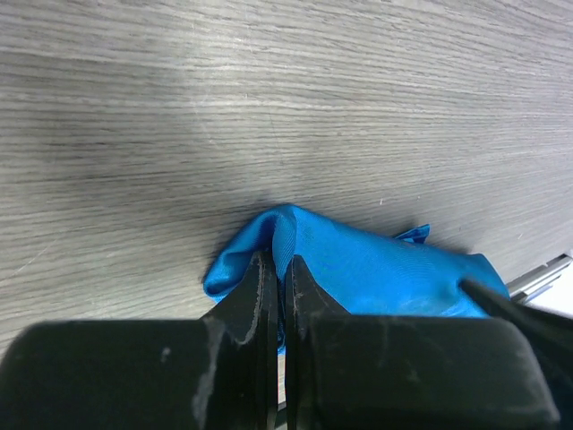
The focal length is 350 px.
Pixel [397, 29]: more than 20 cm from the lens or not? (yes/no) no
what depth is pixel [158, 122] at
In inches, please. 4.1 in
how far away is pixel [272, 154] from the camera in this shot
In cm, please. 13.3 cm
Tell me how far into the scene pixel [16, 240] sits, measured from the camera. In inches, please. 3.9 in
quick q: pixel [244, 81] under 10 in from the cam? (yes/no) yes
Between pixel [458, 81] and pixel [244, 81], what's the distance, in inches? 4.6 in
